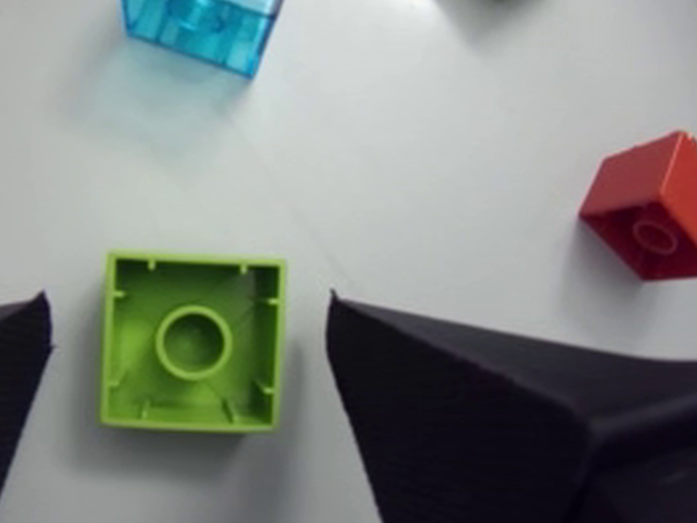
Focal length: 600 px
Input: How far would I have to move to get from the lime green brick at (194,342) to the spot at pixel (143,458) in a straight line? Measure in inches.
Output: 1.2 in
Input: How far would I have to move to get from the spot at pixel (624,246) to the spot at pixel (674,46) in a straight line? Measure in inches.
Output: 2.8 in
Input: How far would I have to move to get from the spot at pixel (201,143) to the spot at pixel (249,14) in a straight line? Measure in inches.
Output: 1.3 in
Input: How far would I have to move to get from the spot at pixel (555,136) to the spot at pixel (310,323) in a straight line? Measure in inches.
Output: 3.1 in
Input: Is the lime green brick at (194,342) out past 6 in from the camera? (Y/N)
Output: N
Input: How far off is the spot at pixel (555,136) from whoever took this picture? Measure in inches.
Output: 5.9 in
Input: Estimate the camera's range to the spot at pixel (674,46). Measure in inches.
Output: 6.6 in
